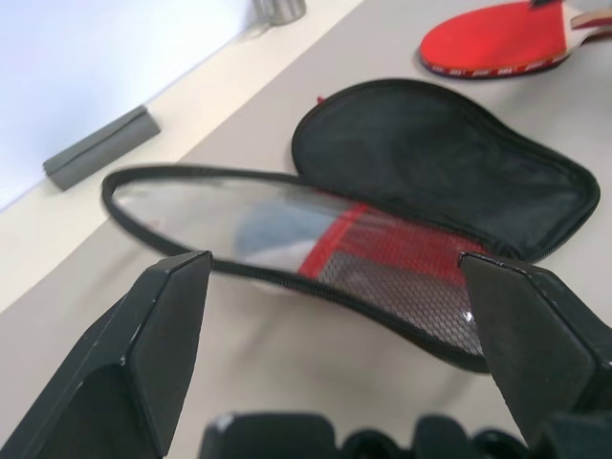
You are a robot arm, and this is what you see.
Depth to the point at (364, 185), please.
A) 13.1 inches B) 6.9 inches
A

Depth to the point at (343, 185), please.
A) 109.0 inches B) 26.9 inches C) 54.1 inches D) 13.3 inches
D

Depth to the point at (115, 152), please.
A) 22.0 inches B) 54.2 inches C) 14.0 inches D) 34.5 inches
A

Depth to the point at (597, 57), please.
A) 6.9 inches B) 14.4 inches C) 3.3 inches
B

